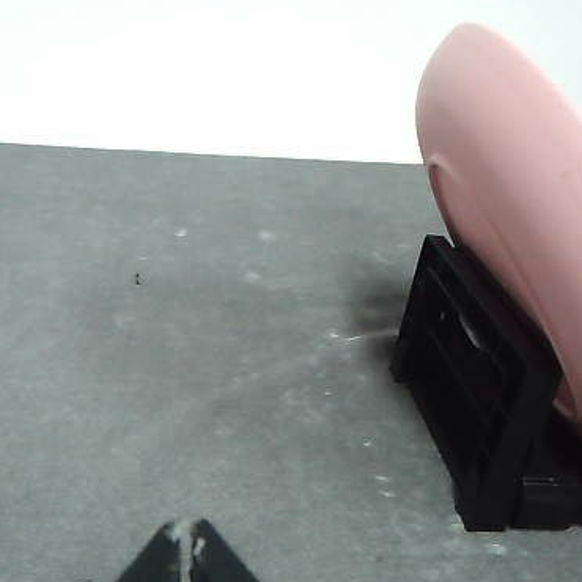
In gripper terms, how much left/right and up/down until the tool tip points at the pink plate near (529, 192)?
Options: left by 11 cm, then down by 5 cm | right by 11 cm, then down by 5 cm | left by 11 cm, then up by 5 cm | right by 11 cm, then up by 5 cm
right by 11 cm, then up by 5 cm
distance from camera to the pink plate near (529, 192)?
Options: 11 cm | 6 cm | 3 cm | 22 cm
22 cm
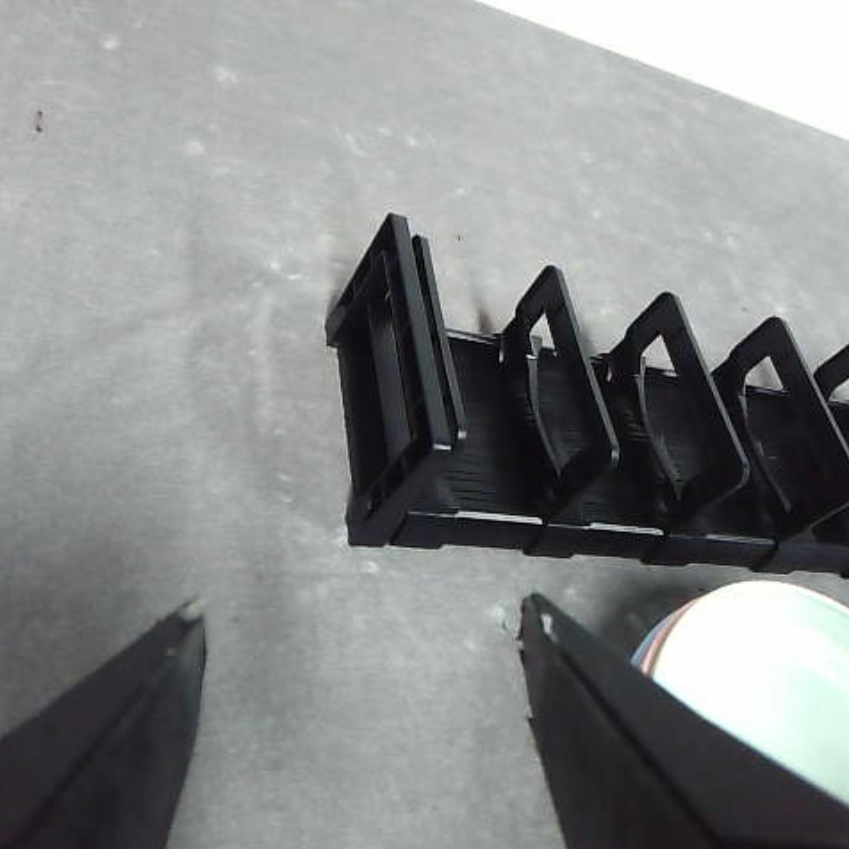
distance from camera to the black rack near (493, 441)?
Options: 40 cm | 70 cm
40 cm
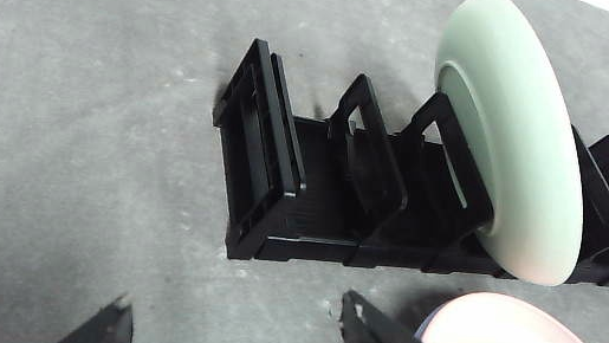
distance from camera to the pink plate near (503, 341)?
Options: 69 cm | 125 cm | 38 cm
38 cm
